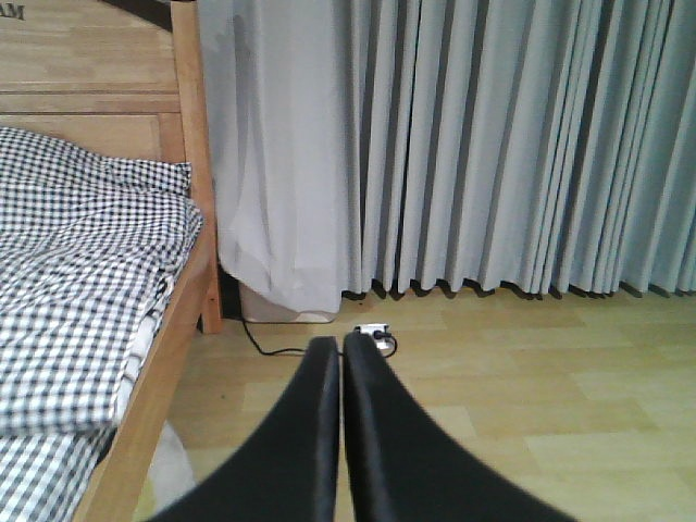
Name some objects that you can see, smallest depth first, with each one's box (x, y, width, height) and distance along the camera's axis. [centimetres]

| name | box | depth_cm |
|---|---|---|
| black white checkered blanket | [0, 430, 113, 92] | 67.1 |
| black white checkered blanket | [0, 127, 202, 310] | 116.2 |
| wooden bed | [0, 0, 221, 522] | 146.9 |
| white curtain | [200, 0, 496, 312] | 186.3 |

